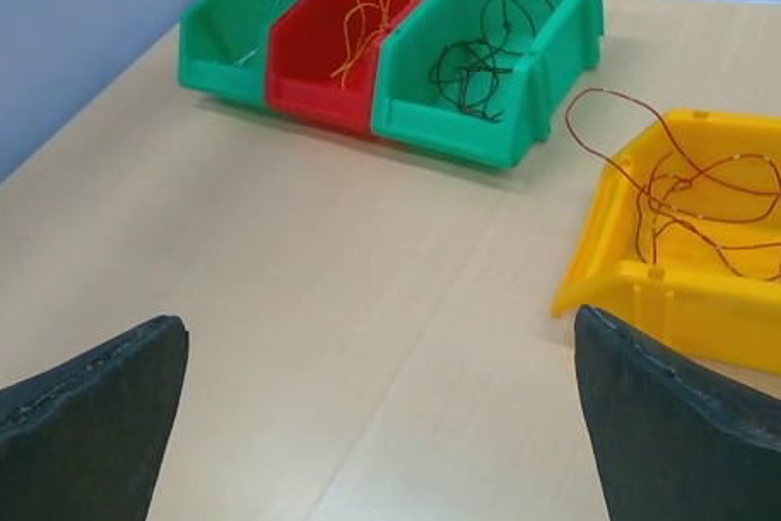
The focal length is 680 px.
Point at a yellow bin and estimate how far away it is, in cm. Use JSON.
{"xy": [730, 303], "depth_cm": 30.3}
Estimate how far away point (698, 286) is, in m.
0.304
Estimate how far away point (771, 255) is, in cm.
38.2
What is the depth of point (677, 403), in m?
0.095
